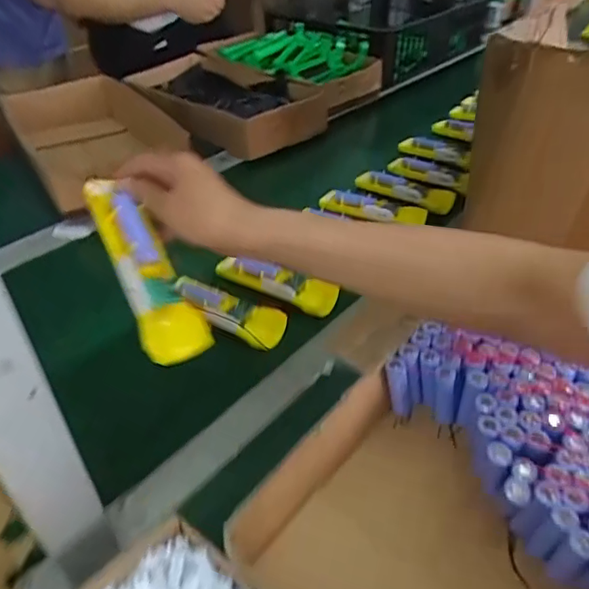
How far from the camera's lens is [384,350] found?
0.59 meters

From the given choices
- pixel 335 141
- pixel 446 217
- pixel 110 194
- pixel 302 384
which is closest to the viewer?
pixel 110 194

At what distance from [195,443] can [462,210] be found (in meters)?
0.52

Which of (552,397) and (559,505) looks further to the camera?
(552,397)

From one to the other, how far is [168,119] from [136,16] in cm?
37.7

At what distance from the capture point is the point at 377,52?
40.00 inches

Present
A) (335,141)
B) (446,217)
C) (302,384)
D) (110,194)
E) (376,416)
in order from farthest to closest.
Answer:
(335,141) → (446,217) → (302,384) → (376,416) → (110,194)

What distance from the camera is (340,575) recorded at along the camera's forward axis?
0.41m

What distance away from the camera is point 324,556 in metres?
0.42

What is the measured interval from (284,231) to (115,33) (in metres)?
0.93

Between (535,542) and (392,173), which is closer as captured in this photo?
(535,542)

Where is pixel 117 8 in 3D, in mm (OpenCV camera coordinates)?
(-352, -567, 1034)

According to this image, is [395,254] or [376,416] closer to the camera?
[395,254]

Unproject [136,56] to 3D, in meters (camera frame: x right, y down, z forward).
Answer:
(-0.344, -0.519, 1.138)

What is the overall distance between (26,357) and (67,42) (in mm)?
1375

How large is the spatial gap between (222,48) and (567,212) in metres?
0.82

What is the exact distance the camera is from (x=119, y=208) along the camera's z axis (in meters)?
0.42

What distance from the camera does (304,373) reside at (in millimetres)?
555

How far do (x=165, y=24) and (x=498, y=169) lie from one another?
746 millimetres

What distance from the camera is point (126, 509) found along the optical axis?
0.42 metres

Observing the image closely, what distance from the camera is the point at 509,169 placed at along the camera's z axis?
0.62m

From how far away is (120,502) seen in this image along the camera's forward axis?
43.1 centimetres

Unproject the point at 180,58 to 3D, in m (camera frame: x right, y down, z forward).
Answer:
(-0.247, -0.513, 1.131)
